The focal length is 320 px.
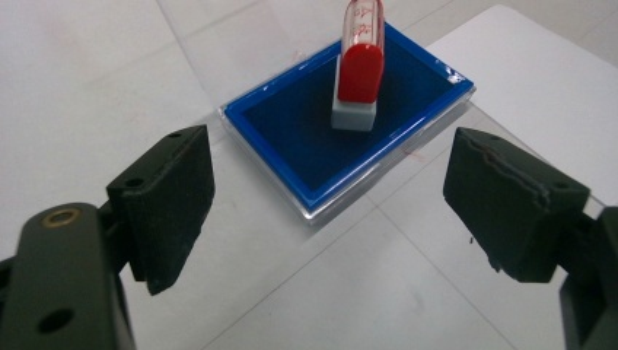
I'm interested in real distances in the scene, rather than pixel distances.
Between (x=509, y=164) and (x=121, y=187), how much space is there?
0.306 feet

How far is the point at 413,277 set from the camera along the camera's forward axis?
15.6 cm

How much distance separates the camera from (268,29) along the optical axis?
9.61 inches

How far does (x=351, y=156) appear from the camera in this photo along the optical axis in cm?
17.2

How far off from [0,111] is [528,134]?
338mm

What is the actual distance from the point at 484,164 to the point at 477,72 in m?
0.167

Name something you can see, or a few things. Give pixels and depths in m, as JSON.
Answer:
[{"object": "red-and-white stamp", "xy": [357, 66], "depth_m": 0.143}]

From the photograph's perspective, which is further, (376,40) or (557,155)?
(557,155)

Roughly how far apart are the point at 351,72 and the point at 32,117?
20.7 cm

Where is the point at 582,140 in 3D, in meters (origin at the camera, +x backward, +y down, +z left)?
(-0.193, -0.021, -0.168)

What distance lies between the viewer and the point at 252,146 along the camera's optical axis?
176mm

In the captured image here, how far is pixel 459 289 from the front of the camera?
154mm

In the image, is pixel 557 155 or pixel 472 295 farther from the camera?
pixel 557 155

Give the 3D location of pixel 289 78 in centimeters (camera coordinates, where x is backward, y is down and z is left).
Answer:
(-19.8, -6.1, 1.2)

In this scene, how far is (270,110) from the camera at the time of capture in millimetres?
188

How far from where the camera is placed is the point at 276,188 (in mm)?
179

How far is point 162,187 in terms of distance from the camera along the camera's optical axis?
7.6cm

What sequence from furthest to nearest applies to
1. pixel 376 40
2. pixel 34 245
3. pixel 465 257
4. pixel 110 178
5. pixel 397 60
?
pixel 397 60 → pixel 110 178 → pixel 465 257 → pixel 376 40 → pixel 34 245
